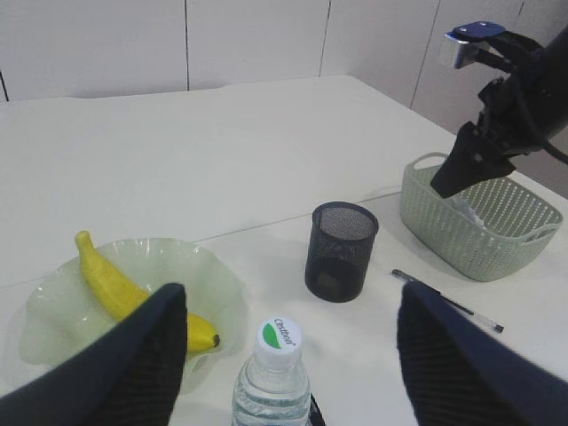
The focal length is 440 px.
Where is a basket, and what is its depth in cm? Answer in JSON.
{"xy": [488, 250], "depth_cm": 57.9}
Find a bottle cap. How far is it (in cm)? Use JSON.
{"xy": [279, 336], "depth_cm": 29.3}
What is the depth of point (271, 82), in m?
1.230
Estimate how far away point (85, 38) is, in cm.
96.4
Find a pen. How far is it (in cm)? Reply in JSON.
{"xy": [397, 272], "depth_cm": 61.9}
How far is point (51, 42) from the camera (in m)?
0.938
